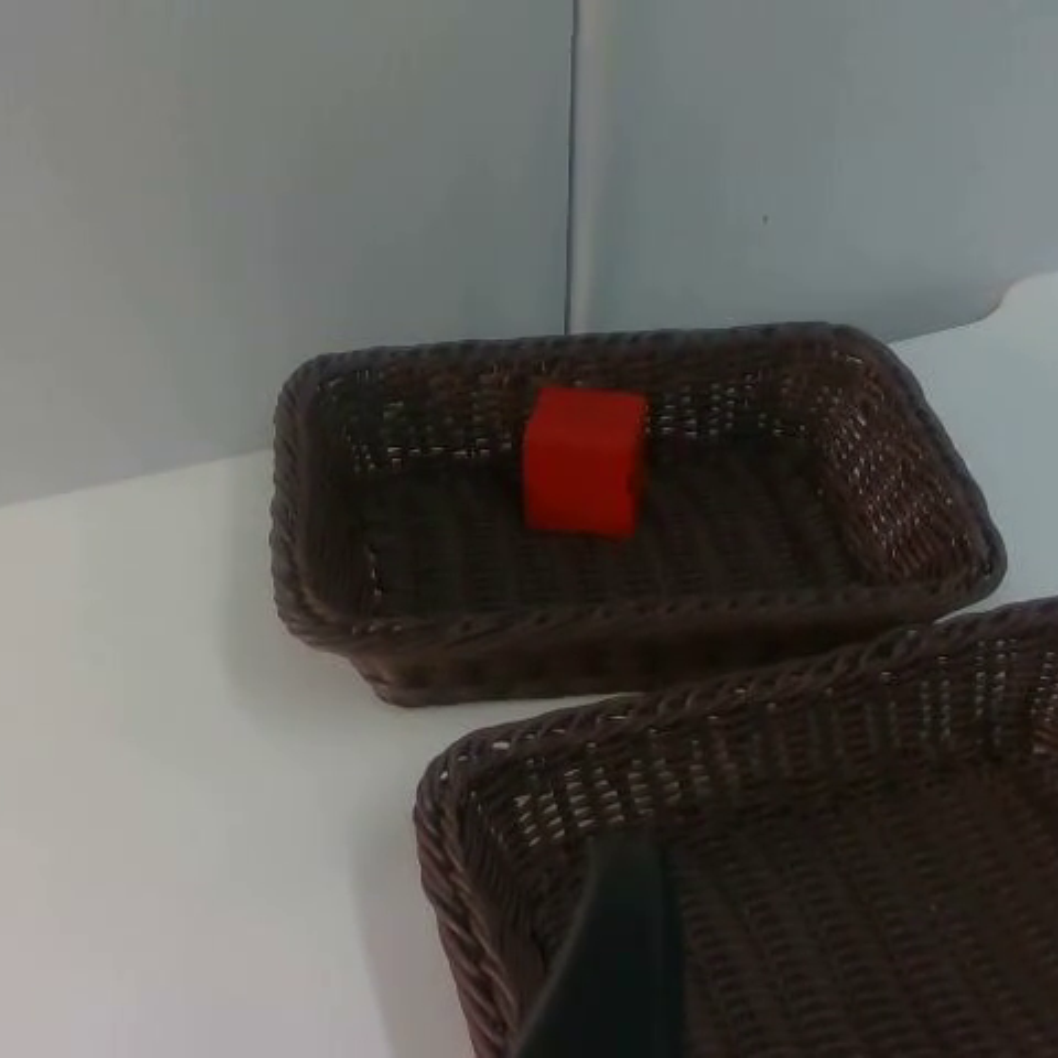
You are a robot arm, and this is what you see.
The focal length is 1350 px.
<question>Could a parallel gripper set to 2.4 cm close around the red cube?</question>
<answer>Nope.</answer>
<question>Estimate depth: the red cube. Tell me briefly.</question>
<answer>Maybe 59.4 cm.</answer>
